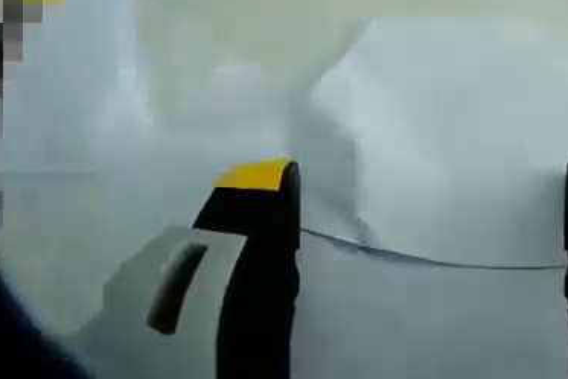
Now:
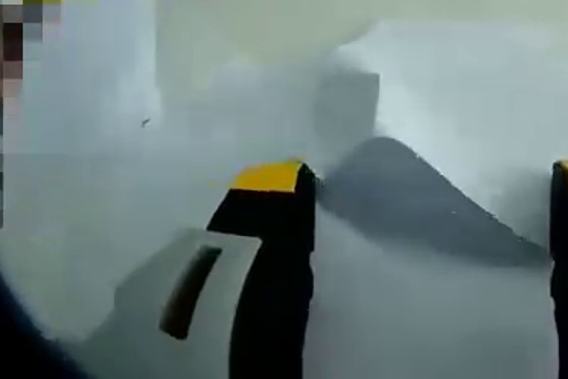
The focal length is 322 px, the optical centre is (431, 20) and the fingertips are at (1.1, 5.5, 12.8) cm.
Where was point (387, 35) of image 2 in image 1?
[378, 34]
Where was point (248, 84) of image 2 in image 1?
[237, 87]
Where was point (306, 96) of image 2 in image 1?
[296, 97]
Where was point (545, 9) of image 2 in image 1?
[539, 3]
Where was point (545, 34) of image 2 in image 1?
[542, 27]
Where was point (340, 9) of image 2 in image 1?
[333, 7]
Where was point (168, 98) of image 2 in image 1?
[154, 103]
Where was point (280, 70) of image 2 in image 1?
[270, 72]
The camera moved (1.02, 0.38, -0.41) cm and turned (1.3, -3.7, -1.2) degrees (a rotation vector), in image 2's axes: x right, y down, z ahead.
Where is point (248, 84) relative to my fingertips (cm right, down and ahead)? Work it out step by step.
In image 1: (237, 87)
Lens distortion: too large to triangulate
Estimated depth ≈ 17.8 cm
Right of the camera ≈ -11.6 cm
Down from the camera ≈ 4.0 cm
From the fingertips = (right, down, depth) − fingertips = (-11.6, 4.0, 17.8) − (1.1, 5.5, 12.8) = (-12.7, -1.5, 5.0) cm
Between the fingers? no
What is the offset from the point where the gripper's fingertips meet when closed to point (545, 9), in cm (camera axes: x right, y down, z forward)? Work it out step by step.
In image 1: (539, 3)
Lens distortion: too large to triangulate
Estimated depth ≈ 30.3 cm
Right of the camera ≈ 11.3 cm
Down from the camera ≈ -1.1 cm
From the fingertips = (right, down, depth) − fingertips = (11.3, -1.1, 30.3) − (1.1, 5.5, 12.8) = (10.2, -6.6, 17.5) cm
Between the fingers? no
